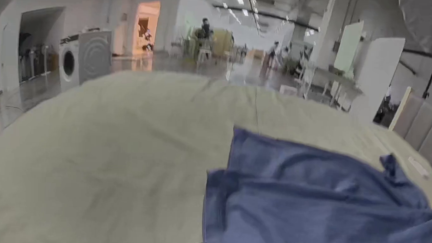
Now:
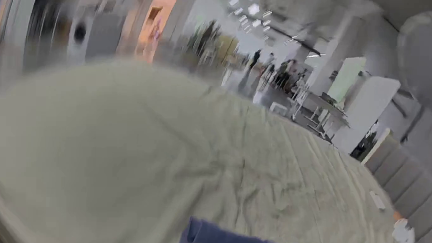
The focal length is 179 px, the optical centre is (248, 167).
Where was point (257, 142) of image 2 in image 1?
[275, 128]
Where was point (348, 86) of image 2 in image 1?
[353, 53]
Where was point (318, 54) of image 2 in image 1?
[315, 30]
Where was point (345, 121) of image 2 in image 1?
[359, 90]
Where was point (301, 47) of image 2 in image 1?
[296, 26]
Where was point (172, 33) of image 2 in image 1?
[164, 41]
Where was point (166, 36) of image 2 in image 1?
[159, 45]
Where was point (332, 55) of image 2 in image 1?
[328, 27]
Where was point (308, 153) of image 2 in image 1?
[335, 130]
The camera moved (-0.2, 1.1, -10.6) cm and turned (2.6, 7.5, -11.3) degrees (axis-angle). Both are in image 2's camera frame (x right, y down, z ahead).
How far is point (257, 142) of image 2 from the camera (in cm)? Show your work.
Same point in image 1: (275, 128)
Lens distortion: small
Corrected for the turn = (275, 128) rotated by (-2.6, -7.5, 11.3) degrees = (258, 140)
Shift in y = 140 - 142 = -2 px, too small to triangulate
Depth by eye ≈ 60.0 cm
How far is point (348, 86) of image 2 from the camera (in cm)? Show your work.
Same point in image 1: (353, 53)
Lens distortion: too large to triangulate
Depth by eye ≈ 342.0 cm
